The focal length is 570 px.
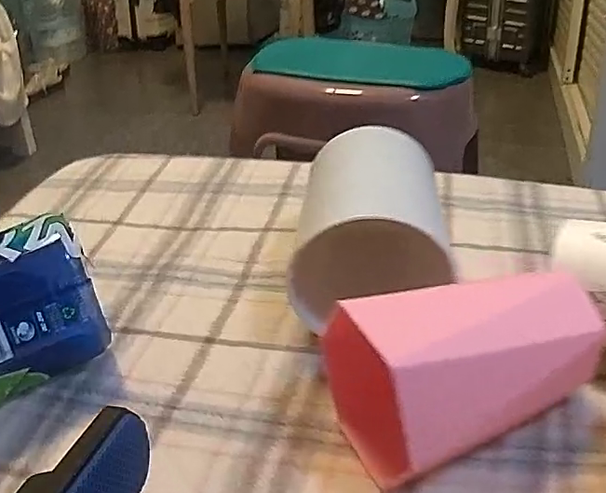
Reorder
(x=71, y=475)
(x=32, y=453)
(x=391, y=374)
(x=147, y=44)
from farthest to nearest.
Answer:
(x=147, y=44) > (x=32, y=453) > (x=391, y=374) > (x=71, y=475)

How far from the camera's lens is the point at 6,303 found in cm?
21.1

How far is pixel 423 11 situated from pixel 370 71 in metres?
1.768

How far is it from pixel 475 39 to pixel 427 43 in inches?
9.21

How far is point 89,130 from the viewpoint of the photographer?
1.854 m

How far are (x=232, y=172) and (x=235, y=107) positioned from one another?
0.417 meters

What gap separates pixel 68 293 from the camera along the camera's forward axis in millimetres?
223

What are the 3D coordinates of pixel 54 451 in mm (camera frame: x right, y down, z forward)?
(-106, 84, 213)

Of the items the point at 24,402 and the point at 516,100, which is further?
the point at 516,100

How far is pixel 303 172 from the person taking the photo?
1.293ft

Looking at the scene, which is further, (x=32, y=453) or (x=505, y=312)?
(x=32, y=453)

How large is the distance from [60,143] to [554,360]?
1875 mm

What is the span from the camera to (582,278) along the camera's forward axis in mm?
212

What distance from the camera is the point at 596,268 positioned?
0.689 ft

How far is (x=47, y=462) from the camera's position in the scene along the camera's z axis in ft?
0.684

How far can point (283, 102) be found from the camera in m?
0.723

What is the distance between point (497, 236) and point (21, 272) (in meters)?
0.251

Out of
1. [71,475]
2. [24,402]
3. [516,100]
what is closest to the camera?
[71,475]

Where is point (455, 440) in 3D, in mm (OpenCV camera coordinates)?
(47, 62, 171)

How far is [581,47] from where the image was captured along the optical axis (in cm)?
169.3

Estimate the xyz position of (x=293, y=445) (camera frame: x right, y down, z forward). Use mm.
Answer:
(-5, 76, 214)

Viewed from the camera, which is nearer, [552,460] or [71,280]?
[552,460]

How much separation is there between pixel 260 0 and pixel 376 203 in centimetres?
252.5
